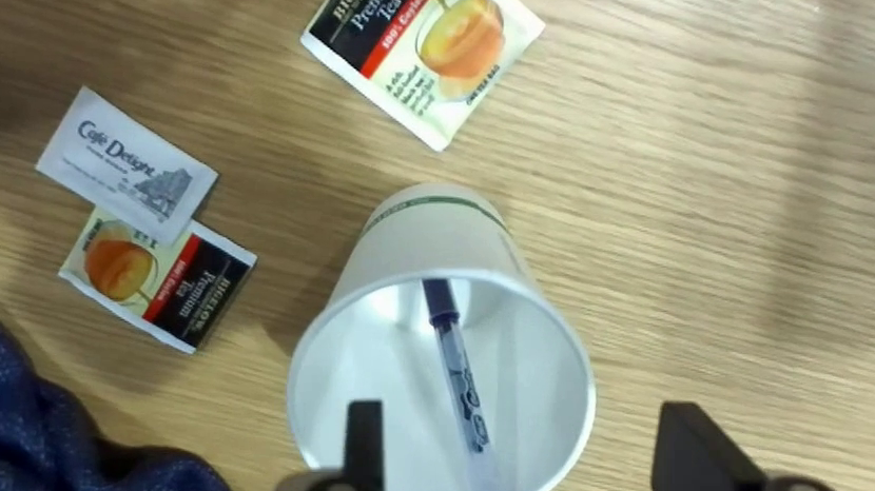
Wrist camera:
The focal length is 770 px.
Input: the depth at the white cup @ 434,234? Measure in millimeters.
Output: I'd estimate 223 millimeters.
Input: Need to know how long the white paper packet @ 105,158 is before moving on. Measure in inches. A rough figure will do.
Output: It comes to about 2 inches.
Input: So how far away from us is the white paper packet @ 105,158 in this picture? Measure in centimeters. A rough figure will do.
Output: Approximately 29 centimeters.
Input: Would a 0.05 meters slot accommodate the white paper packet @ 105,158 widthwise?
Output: yes
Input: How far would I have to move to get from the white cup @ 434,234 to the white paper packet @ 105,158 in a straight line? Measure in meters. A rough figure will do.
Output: Estimated: 0.14 meters.
